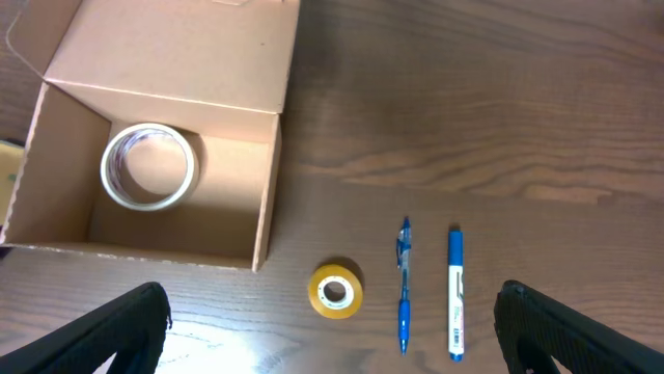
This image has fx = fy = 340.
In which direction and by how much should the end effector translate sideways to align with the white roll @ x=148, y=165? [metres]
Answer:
0.196 m left
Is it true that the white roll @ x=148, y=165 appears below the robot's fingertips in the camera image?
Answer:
no
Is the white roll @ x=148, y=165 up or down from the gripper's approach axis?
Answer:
down
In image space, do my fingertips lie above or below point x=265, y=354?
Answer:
above
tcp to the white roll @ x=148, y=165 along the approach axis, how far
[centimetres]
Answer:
26.4 cm
